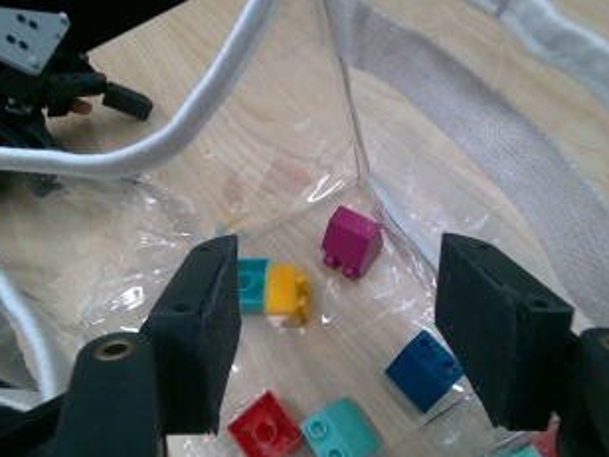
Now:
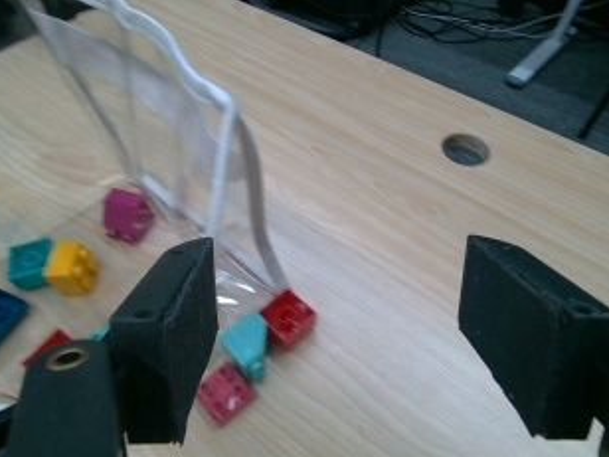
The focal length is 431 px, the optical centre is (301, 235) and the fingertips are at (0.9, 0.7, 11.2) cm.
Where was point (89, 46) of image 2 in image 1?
[395, 45]
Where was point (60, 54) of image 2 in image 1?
[347, 55]
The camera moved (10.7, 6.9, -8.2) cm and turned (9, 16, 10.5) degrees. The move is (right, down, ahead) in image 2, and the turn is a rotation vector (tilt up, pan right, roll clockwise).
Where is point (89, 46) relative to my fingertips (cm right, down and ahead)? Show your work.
Same point in image 1: (395, 45)
Lens distortion: small
With the camera's turn undone = (395, 45) rotated by (-9, -16, -10.5) degrees = (244, 121)
Shift in x = 244 - 89 = 155 px
Pixels from centre = 244 - 301 = -57 px
Depth = (focal length * move right - pixels from centre * move ahead) / shift = (431 * 10.7 - (-57) * (-8.2)) / 155 = (4611.7 - 467.4) / 155 = 4144.3 / 155 = 26.7 cm
Right of the camera = (x - centre x) * depth / focal length = (89 - 301) * 26.7 / 431 = -13.1 cm
Down from the camera = (y - centre y) * depth / focal length = (46 - 235) * 26.7 / 431 = -11.7 cm
Offset = (right, down, depth) - fingertips = (-13.1, -11.7, 26.7) - (0.9, 0.7, 11.2) = (-14.0, -12.4, 15.5) cm
Would the fingertips close on that exact spot? no
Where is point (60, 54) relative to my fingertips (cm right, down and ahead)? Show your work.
Same point in image 1: (347, 55)
Lens distortion: small
With the camera's turn undone = (347, 55) rotated by (-9, -16, -10.5) degrees = (200, 133)
Shift in x = 200 - 60 = 140 px
Pixels from centre = 200 - 301 = -101 px
Depth = (focal length * move right - pixels from centre * move ahead) / shift = (431 * 10.7 - (-101) * (-8.2)) / 140 = (4611.7 - 828.2) / 140 = 3783.5 / 140 = 27.0 cm
Right of the camera ~ -15.3 cm
Down from the camera ~ -11.5 cm
Offset = (right, down, depth) - fingertips = (-15.3, -11.5, 27.0) - (0.9, 0.7, 11.2) = (-16.2, -12.2, 15.8) cm
Would the fingertips close on that exact spot? no
